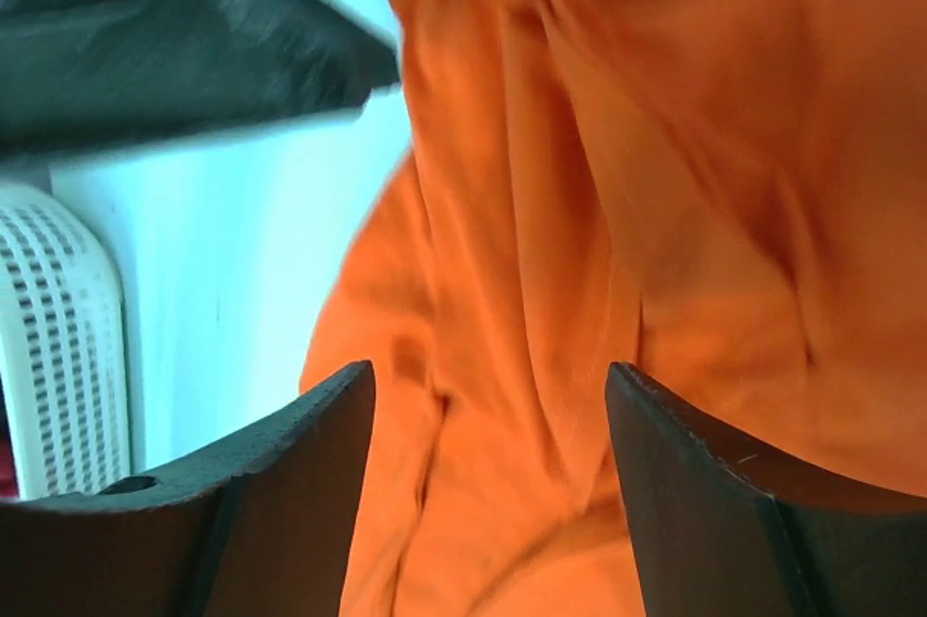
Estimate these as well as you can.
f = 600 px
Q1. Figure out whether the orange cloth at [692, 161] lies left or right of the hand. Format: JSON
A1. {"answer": "right"}

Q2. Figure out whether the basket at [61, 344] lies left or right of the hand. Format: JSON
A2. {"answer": "left"}

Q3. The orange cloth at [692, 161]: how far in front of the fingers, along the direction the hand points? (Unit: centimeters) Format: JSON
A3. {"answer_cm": 5.6}

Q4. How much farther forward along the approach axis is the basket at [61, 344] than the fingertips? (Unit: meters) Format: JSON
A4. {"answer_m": 0.160}

